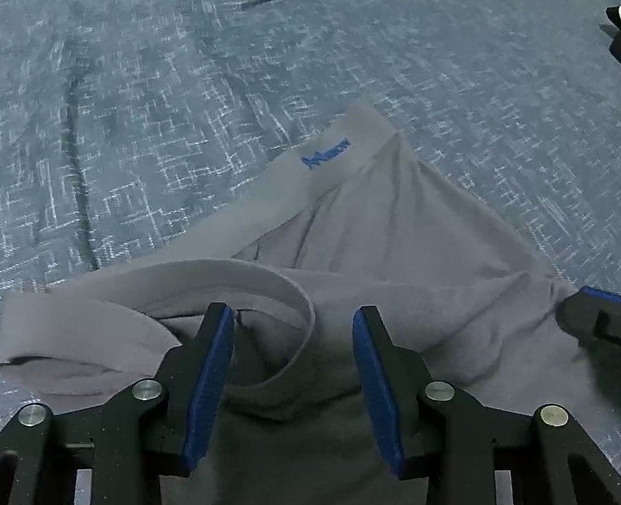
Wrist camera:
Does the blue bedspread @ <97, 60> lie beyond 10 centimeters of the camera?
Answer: Yes.
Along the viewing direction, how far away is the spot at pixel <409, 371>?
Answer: Roughly 8.9 centimeters.
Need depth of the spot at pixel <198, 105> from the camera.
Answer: Roughly 21.4 centimeters.
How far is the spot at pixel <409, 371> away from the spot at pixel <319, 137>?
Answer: Roughly 15.3 centimeters.
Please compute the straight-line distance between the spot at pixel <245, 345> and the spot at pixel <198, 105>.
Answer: Roughly 14.5 centimeters.
